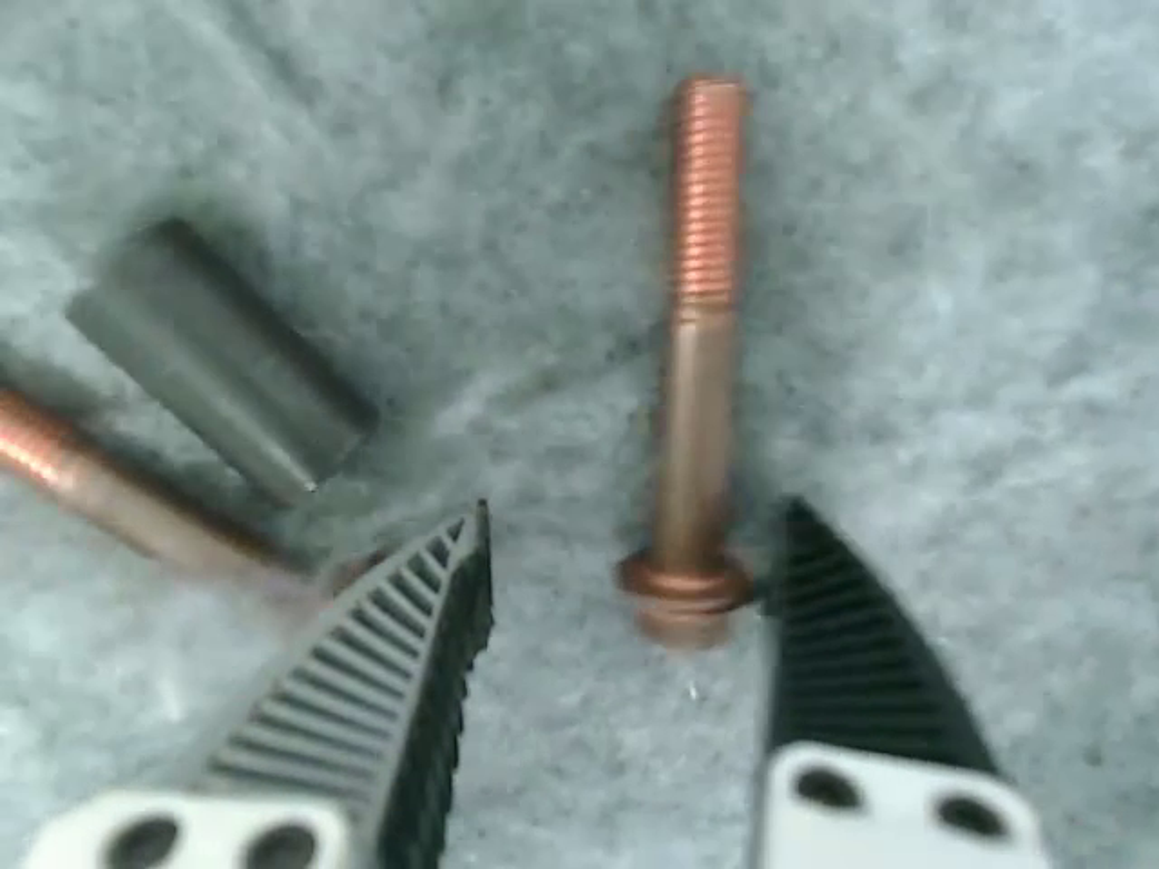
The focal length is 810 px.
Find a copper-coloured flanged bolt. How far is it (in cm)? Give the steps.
Position in the image: (685, 583)
Opposite edges: (680, 89), (685, 645)
Size in pixels = √((685 − 680)² + (645 − 89)²) = 556 px
Physical size ≈ 7.1 cm
Depth = focal length × physical size / size in pixels = 810 × 7.1 / 556 = 10.3 cm
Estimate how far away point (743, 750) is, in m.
0.13
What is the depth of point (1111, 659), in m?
0.12
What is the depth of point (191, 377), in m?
0.10
